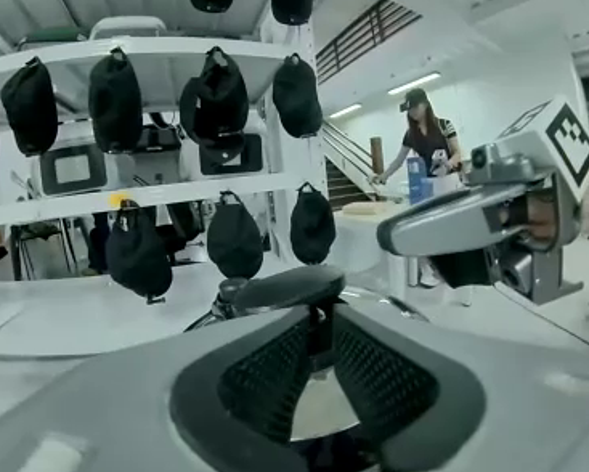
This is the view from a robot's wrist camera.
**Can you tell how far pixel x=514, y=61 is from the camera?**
2.161 meters.

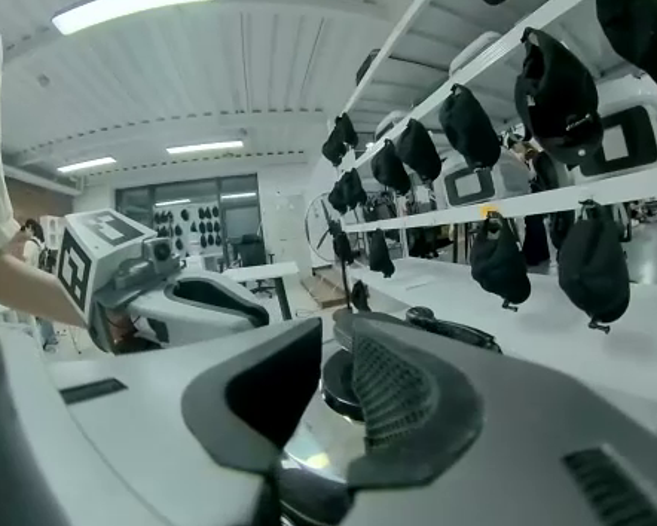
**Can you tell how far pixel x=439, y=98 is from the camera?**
0.580 meters.

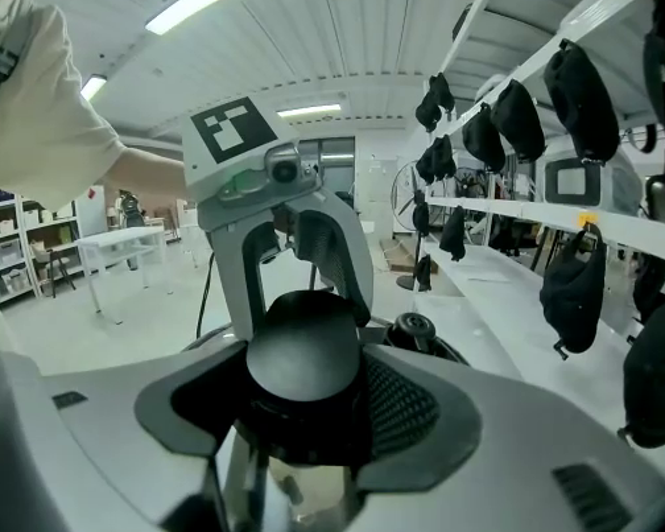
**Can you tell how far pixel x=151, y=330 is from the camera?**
1.286 meters.

